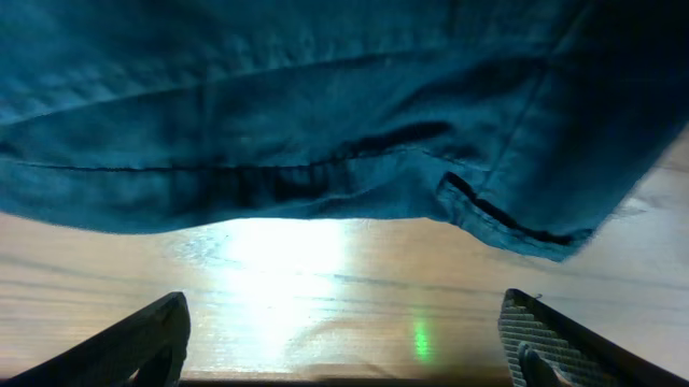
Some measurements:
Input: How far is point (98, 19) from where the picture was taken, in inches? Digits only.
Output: 3.0
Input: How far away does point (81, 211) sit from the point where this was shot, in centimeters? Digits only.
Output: 9.9
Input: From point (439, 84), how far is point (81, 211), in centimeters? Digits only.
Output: 10.5
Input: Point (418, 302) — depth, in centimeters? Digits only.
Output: 18.5
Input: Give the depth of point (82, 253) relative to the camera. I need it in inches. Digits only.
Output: 5.7
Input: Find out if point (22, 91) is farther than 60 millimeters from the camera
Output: Yes
